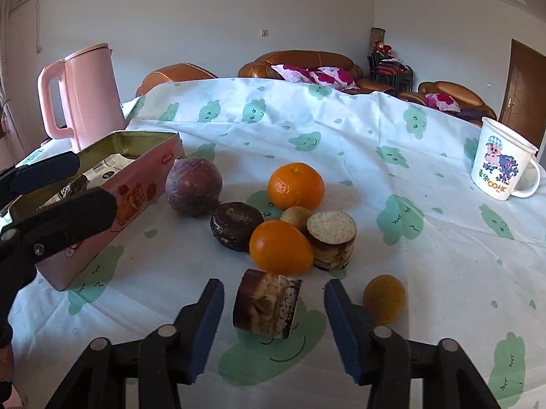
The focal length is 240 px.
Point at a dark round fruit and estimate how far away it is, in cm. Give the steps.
Pixel: (236, 225)
Opposite edges: (223, 245), (245, 203)
Span in pixels = √((245 − 223)² + (245 − 203)²) = 47 px
True span ≈ 3.5 cm
Depth = focal length × true span / span in pixels = 240 × 3.5 / 47 = 17.9 cm
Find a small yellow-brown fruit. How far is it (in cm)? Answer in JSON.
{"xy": [383, 298], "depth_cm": 12.1}
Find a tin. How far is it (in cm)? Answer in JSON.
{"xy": [121, 204], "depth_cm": 18.3}
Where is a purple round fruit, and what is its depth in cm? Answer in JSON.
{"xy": [193, 187], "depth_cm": 17.4}
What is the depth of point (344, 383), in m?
0.100
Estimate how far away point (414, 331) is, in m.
0.115
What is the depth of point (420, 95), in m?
2.574
